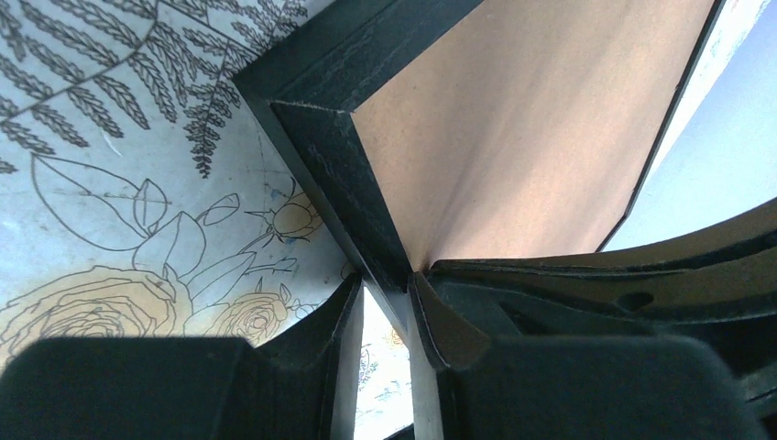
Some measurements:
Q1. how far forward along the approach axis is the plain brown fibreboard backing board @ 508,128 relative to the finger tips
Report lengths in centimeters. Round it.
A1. 5cm.

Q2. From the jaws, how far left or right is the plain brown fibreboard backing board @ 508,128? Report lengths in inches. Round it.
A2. Right by 2in.

